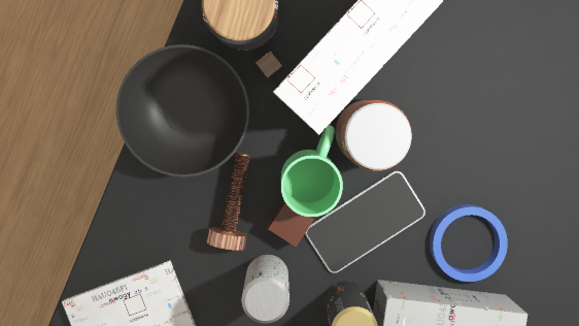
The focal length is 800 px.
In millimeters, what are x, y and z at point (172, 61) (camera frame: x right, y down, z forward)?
(-141, -122, 971)

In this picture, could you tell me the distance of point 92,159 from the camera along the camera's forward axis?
64.64 inches

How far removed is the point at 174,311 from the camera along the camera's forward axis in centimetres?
101.0

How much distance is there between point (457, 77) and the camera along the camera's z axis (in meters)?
1.002

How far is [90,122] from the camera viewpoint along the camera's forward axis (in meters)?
1.636

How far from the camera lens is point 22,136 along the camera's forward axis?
163.7 centimetres

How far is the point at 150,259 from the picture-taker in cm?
101.6

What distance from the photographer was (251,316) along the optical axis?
888 millimetres

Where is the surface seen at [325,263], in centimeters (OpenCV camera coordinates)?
(4.5, 12.8, 101.2)

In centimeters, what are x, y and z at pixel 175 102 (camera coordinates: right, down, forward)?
(-14.1, -7.5, 99.7)

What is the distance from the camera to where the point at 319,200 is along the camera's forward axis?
100.4 centimetres

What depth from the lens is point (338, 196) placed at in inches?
35.73

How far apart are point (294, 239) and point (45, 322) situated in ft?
2.912
